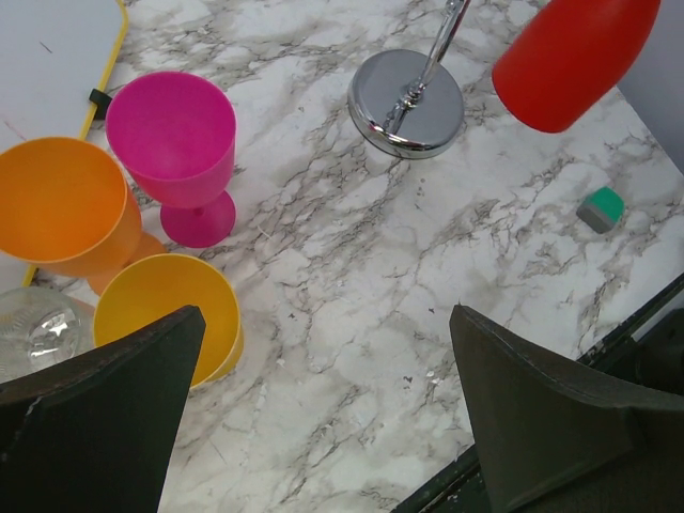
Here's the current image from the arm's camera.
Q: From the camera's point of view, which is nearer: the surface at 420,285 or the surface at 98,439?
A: The surface at 98,439
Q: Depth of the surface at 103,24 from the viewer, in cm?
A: ~42.3 centimetres
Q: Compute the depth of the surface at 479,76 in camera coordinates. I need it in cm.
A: ~56.7 centimetres
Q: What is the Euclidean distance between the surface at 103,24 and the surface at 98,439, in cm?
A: ~48.0 centimetres
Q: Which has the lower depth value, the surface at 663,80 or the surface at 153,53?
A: The surface at 153,53
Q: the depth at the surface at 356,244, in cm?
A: ~46.4 centimetres
